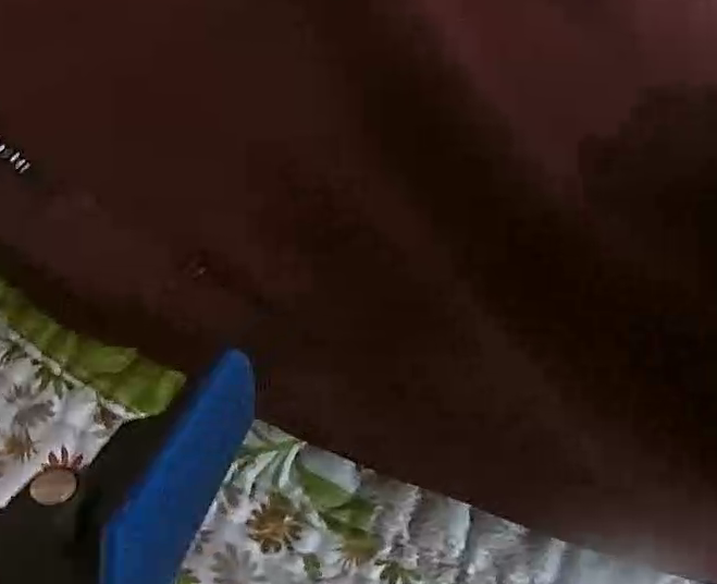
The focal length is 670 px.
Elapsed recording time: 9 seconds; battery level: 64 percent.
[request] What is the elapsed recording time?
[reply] 9 seconds.
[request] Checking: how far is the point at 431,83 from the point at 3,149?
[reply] 0.12 m
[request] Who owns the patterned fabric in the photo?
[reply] The owner of the patterned fabric cannot be determined from the photo.
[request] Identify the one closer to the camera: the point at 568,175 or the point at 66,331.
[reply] The point at 66,331 is closest.
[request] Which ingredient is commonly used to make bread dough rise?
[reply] Yeast.
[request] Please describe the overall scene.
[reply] A large, dark reddish-brown surface fills most of the view. Below it is white fabric with a floral and leaf pattern, along with a strip of green material. A blue and black gripper part extends into the view from the bottom.
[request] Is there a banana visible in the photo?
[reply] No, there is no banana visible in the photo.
